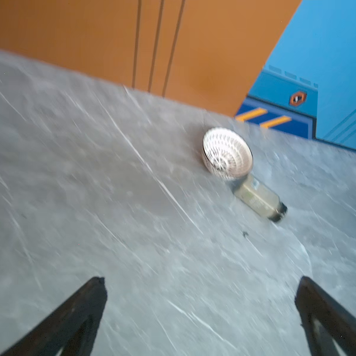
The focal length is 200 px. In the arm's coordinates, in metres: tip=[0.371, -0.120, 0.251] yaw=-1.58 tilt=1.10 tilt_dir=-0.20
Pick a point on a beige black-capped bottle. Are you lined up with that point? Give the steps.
Beige black-capped bottle: at (258, 200)
Going straight down, the gripper lands at: (138, 311)
Gap right in the picture ≈ 0.200 m
Gap up in the picture ≈ 0.174 m
Picture right, in the arm's axes = (cos(yaw), sin(yaw)) = (cos(-1.58), sin(-1.58)) = (-0.009, -1.000)
Picture up, in the arm's axes = (-sin(yaw), cos(yaw)) = (1.000, -0.009)
Move = gap right × picture right + gap up × picture up = 0.200 × (-0.009, -1.000) + 0.174 × (1.000, -0.009) = (0.172, -0.202) m
New position = tip + move = (0.371, -0.120) + (0.172, -0.202) = (0.543, -0.322) m
Length of the move = √(0.172² + (-0.202)²) = 0.265 m
Lined up (within 0.02 m)? 0.265 ≥ 0.02, so no
